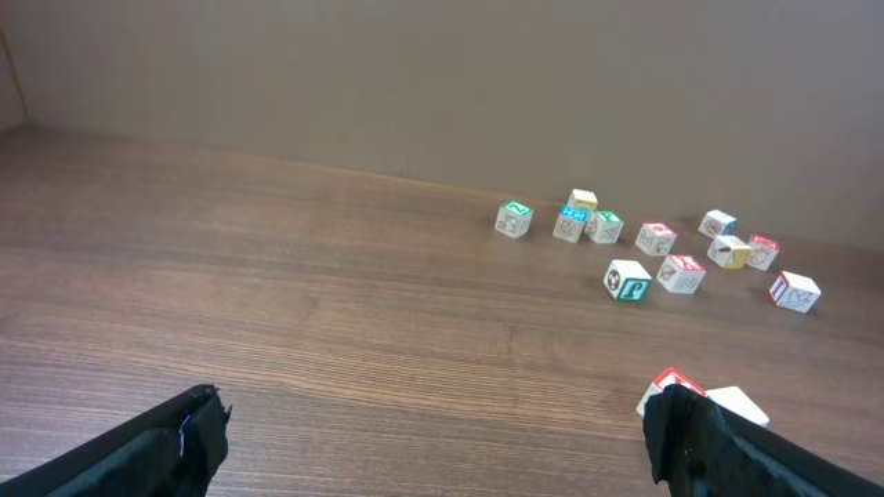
[request] To set a cup down right next to the red-faced cube at pixel (765, 247), which side of the image should it go on, right or left?
A) left B) right
[reply] B
[request] Where should a robot be, right or left of the red-faced cube at pixel (765, 247), to push it away from the side edge of the picture it's nearest?
A) left B) right
[reply] B
